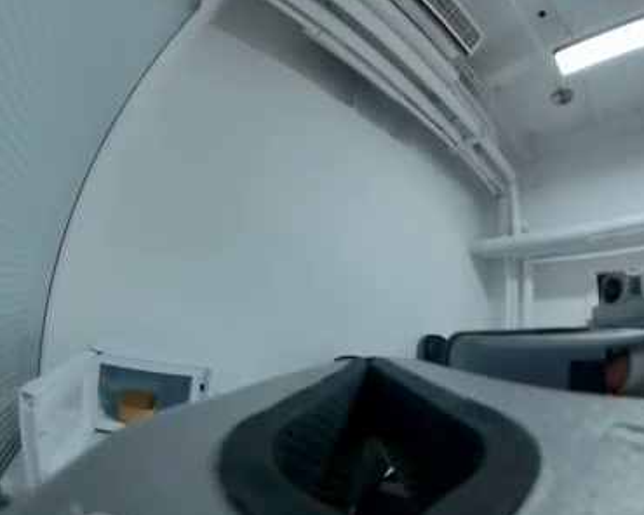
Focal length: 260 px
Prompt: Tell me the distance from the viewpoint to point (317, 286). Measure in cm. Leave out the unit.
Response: 157.0

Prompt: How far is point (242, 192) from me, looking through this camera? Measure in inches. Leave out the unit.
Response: 53.8

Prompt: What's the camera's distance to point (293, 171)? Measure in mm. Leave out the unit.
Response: 1545

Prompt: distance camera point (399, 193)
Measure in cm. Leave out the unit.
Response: 207.7

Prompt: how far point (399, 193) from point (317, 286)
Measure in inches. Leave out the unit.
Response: 43.1

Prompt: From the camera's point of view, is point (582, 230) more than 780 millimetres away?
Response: Yep.

